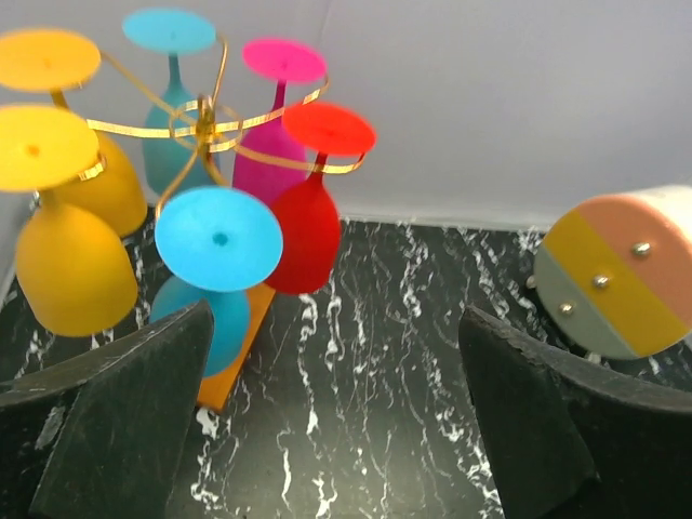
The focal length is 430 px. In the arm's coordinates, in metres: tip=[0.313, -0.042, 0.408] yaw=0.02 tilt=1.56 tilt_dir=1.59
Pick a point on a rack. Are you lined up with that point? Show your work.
Rack: pixel (205, 121)
Going straight down, the gripper lands at: (243, 509)
Error right in the image ≈ -0.085 m
Error up in the image ≈ 0.207 m
Image right, in the arm's axes = (cos(yaw), sin(yaw)) = (cos(0.02), sin(0.02)) = (1.000, 0.020)
Image up, in the arm's axes = (-sin(yaw), cos(yaw)) = (-0.020, 1.000)
Move = error right × image right + error up × image up = -0.085 × (1.000, 0.020) + 0.207 × (-0.020, 1.000) = (-0.089, 0.205) m
Target = tip + move = (0.313, -0.042) + (-0.089, 0.205) = (0.224, 0.163) m
Distance to move = √((-0.089)² + 0.205²) = 0.223 m
Lined up (within 0.02 m)? 0.223 ≥ 0.02, so no
